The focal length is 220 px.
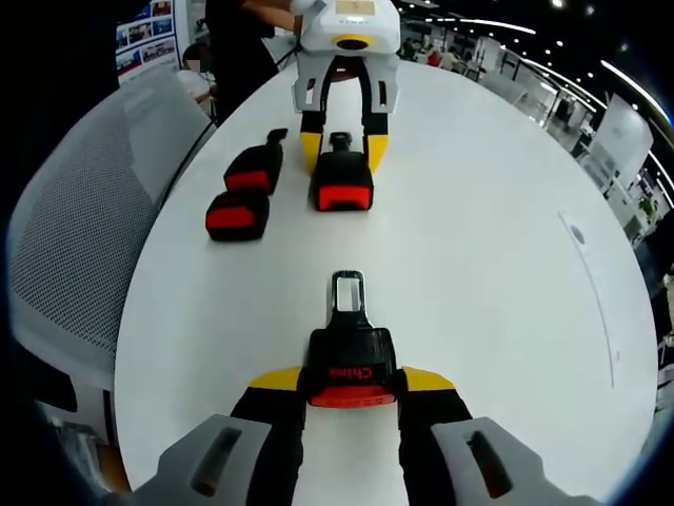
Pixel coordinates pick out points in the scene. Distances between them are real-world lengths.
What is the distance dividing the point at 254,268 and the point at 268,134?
9.17 inches

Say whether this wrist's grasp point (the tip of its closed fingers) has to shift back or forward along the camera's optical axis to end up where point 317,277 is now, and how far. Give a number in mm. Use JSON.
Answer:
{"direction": "forward", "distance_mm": 40}

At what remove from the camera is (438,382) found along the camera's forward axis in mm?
83

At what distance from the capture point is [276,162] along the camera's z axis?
0.206 m

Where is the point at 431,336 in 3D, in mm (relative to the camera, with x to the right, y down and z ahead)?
(62, 53, 144)

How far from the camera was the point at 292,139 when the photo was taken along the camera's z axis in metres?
0.271

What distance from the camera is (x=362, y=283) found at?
0.160 meters

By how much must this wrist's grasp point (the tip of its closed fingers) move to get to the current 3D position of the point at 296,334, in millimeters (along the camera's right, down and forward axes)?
(-36, -13, 17)

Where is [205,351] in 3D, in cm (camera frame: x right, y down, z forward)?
(-10.0, 6.4, 13.0)

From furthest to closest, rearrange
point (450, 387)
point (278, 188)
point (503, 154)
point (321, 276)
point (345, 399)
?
point (503, 154), point (278, 188), point (321, 276), point (345, 399), point (450, 387)

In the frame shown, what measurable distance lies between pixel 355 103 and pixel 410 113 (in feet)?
0.359

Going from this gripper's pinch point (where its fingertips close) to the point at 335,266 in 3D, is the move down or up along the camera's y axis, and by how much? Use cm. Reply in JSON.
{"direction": "up", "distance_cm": 5.9}

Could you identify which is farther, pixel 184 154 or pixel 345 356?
pixel 184 154

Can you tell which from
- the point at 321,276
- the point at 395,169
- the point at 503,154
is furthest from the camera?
the point at 503,154

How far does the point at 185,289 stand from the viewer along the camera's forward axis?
0.153 metres

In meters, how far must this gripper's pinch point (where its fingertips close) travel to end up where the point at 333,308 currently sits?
0.040

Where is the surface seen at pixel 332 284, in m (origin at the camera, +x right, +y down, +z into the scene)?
(-0.009, 0.016, 0.160)

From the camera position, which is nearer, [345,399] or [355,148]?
[345,399]

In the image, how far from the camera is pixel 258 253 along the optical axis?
174mm

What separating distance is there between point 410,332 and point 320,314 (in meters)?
0.064

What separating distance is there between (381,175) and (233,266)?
0.582 ft

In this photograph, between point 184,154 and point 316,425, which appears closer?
point 316,425

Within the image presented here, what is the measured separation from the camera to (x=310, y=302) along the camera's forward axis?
15.5 cm

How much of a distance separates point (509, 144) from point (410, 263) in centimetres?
44.8

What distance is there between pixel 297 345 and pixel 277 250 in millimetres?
78

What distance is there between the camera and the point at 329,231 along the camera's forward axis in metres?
0.188

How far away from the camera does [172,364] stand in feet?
0.394
